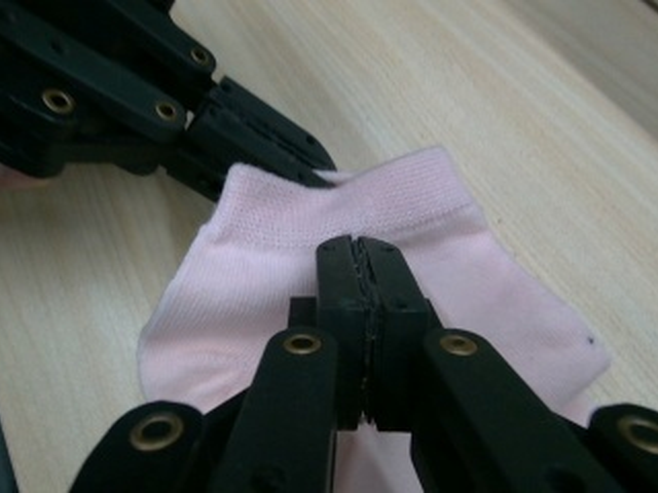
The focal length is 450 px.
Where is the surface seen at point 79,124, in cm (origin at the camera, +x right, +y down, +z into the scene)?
(-5.0, -2.4, 8.7)

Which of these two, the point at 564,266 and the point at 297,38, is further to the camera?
the point at 297,38

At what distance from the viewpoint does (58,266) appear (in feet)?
0.45

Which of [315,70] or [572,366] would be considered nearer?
[572,366]

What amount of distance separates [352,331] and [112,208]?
10.7 cm

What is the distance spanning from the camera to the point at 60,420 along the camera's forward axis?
12.1cm

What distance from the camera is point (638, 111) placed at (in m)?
0.15

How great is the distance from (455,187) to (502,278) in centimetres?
2.3

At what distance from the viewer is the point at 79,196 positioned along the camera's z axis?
14.8 cm

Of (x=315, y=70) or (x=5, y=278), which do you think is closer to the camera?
(x=5, y=278)

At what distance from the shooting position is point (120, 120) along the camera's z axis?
0.09 meters

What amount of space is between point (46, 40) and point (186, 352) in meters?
0.07

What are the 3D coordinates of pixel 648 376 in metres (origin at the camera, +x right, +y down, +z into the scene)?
(0.086, 0.035, 0.122)

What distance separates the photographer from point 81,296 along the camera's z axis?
13.4 centimetres

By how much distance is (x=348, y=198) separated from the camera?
10.2 cm

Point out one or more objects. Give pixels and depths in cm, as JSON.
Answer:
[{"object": "sock", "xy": [241, 298], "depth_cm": 9.1}]

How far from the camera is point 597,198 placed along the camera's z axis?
0.14 m

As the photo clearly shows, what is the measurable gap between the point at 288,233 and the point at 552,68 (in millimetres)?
126
